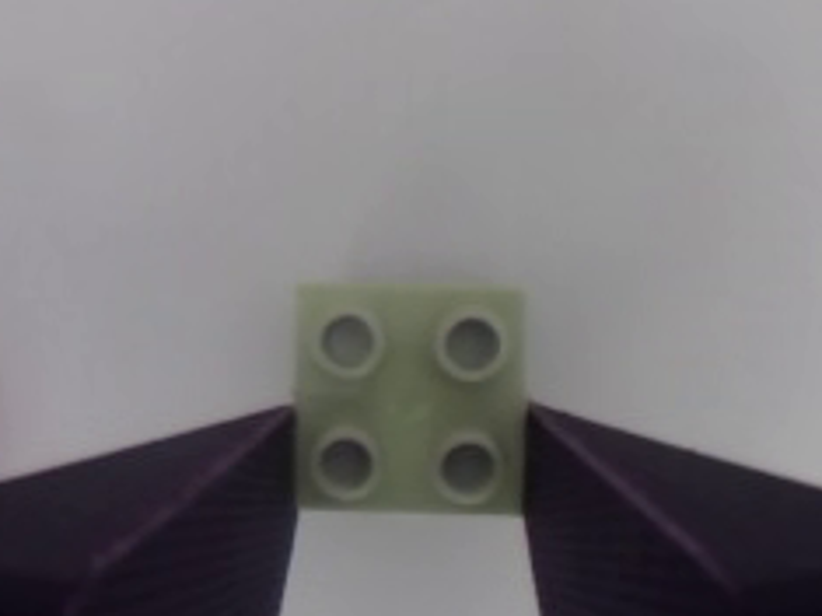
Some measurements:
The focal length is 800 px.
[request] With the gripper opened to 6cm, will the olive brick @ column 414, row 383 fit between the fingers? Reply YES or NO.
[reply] YES
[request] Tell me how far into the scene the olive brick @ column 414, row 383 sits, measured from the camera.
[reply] 10cm
